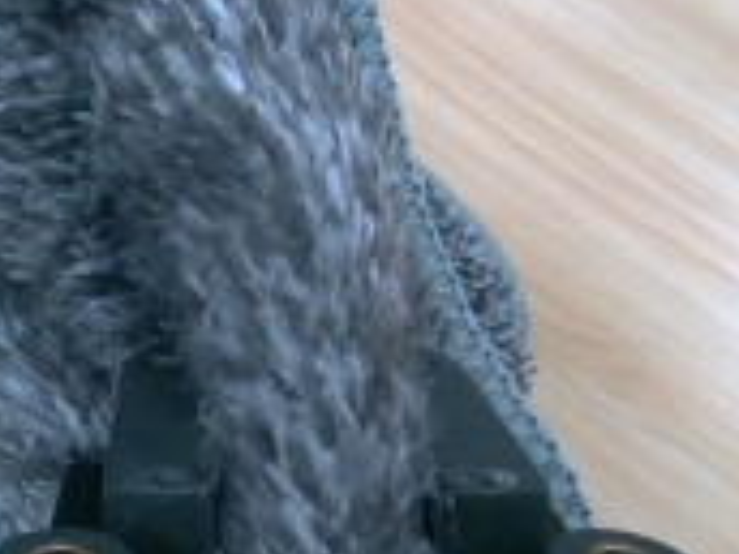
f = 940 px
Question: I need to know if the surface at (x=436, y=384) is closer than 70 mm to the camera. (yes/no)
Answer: no

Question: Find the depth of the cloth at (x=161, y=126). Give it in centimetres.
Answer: approx. 8.1 cm

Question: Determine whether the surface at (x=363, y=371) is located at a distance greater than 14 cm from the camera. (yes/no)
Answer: no

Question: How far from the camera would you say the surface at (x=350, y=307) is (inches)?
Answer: approx. 3.2 in

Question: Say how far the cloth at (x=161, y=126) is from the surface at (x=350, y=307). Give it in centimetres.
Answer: approx. 2.3 cm

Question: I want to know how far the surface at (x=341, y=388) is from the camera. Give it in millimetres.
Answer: approx. 78 mm

